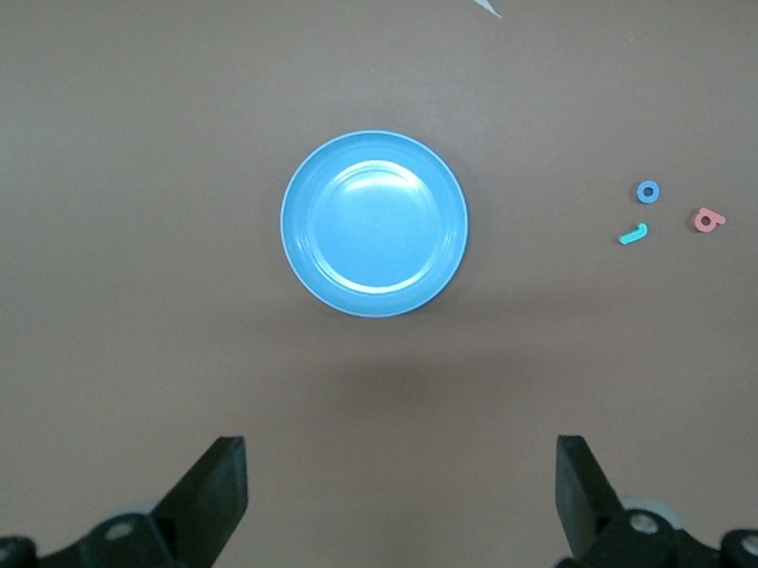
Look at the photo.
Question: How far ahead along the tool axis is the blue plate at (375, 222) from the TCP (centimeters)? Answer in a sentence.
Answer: The remaining forward travel before the fingers are even with the blue plate at (375, 222) is 41.8cm.

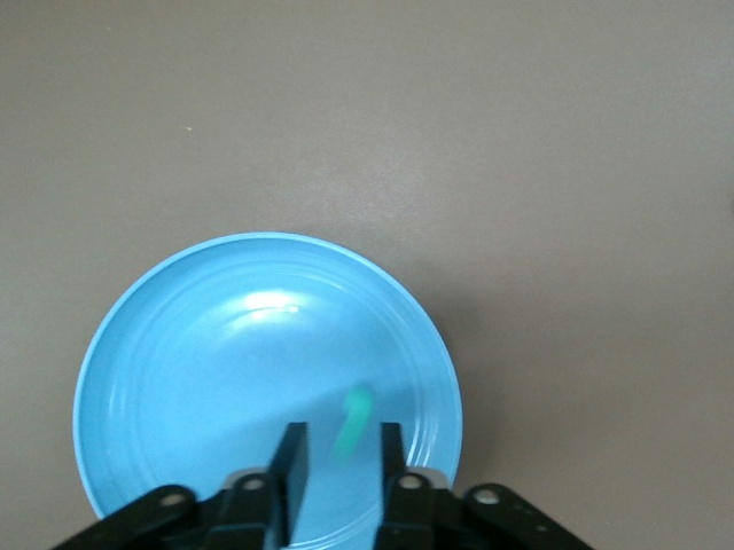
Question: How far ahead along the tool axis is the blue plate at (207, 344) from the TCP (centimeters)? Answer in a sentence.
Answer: The remaining forward travel before the fingers are even with the blue plate at (207, 344) is 8.1cm.

